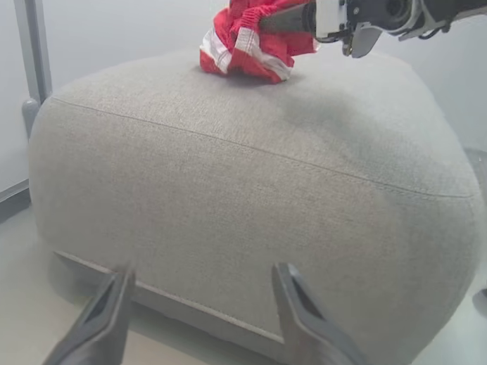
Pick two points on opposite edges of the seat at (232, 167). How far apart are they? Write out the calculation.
True span ~ 49.6 cm
Opposite edges: (40, 110), (481, 243)
Apparent span = sqrt((481 - 40)**2 + (243 - 110)**2) = 461 px
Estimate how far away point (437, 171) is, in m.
0.313
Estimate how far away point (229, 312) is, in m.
0.411
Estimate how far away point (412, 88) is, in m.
0.516
